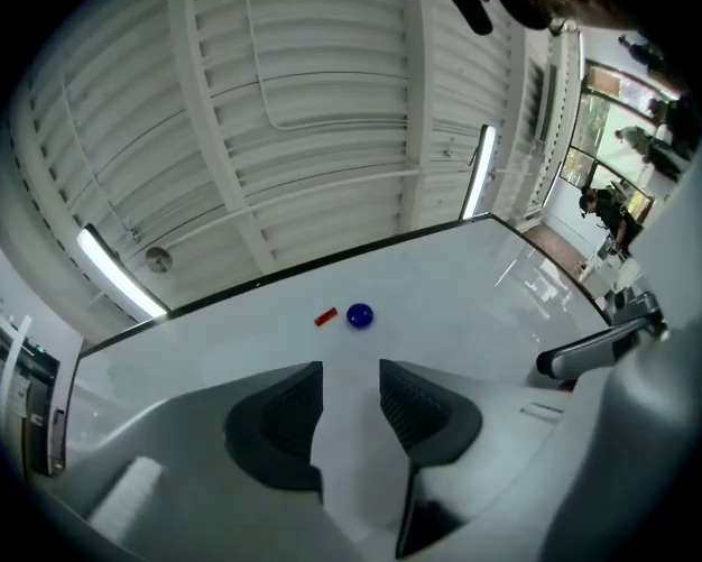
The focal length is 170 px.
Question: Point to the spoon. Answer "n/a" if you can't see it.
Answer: n/a

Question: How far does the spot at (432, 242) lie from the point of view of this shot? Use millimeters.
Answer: 264 millimetres

